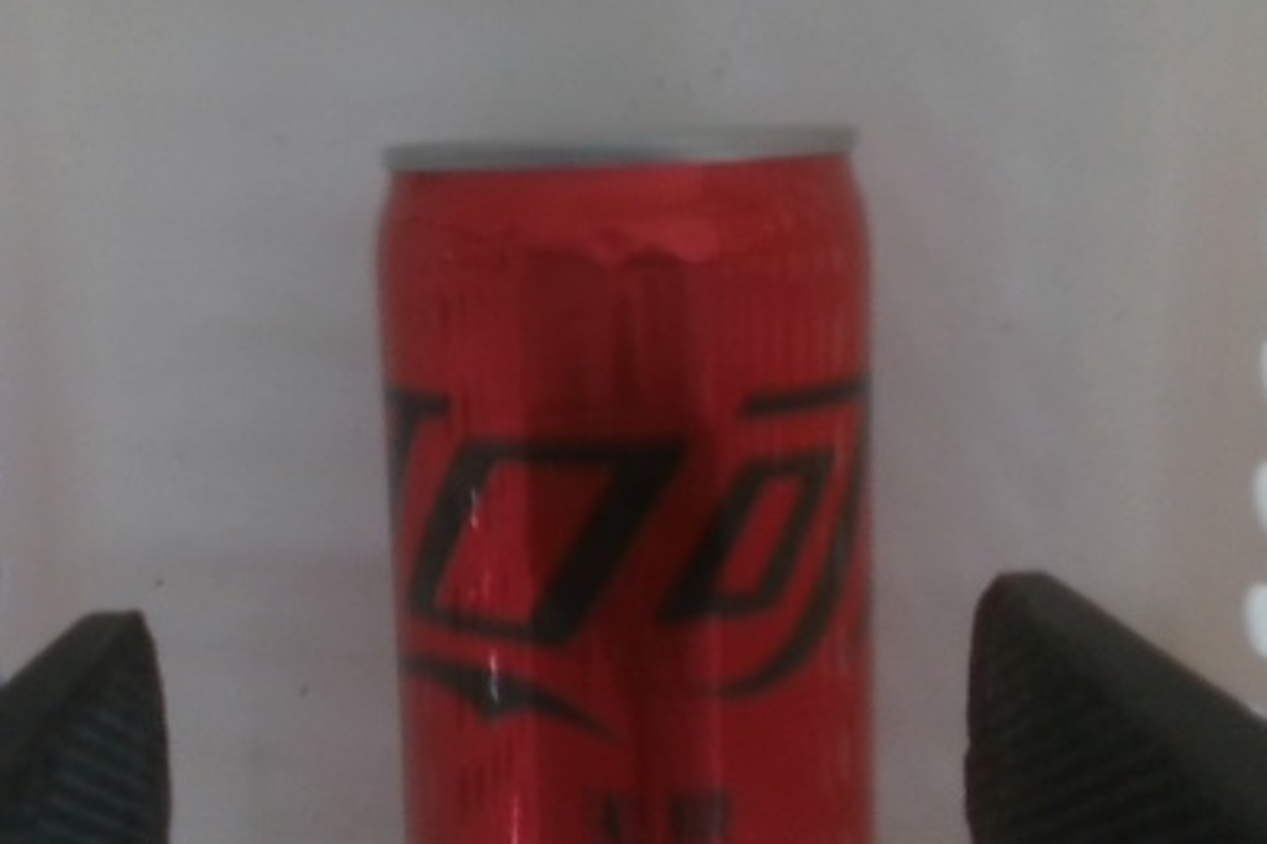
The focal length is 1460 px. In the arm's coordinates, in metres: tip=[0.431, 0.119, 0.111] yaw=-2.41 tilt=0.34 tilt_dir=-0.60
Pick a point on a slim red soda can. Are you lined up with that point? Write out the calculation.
Slim red soda can: at (625, 528)
Going straight down, the gripper lands at: (607, 599)
Error right in the image: about 0.002 m
Error up in the image: about 0.007 m
Image right, in the arm's axes = (cos(yaw), sin(yaw)) = (cos(-2.41), sin(-2.41)) = (-0.744, -0.668)
Image up, in the arm's axes = (-sin(yaw), cos(yaw)) = (0.668, -0.744)
Move = error right * image right + error up * image up = 0.002 * (-0.744, -0.668) + 0.007 * (0.668, -0.744) = (0.003, -0.007) m
Target = tip + move = (0.431, 0.119) + (0.003, -0.007) = (0.434, 0.112) m
Distance to move = sqrt(0.003^2 + (-0.007)^2) = 0.008 m
Lined up (within 0.02 m)? 0.008 < 0.02, so yes
